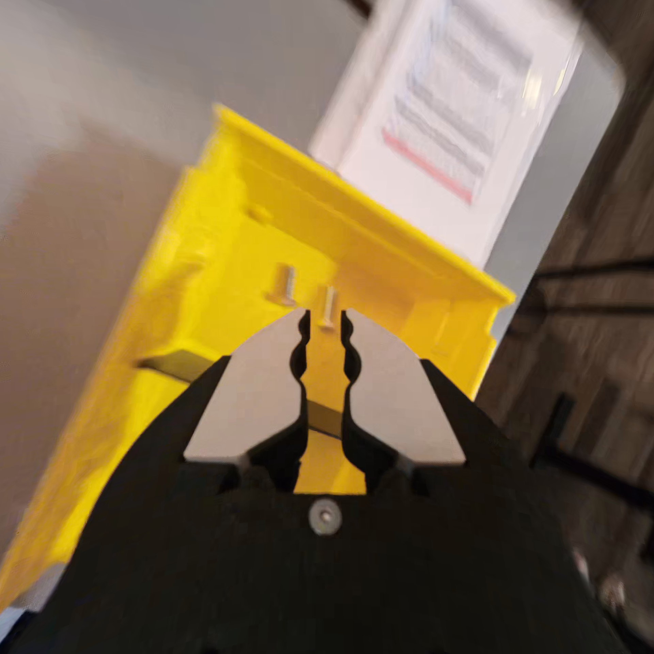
[INFO] nearest pick (the spot at column 513, row 422, the spot at column 191, row 294): The spot at column 191, row 294
[INFO] how much farther the spot at column 611, row 218 is than the spot at column 239, row 161: 1156 millimeters
[INFO] depth reading for the spot at column 526, row 413: 1292 millimeters
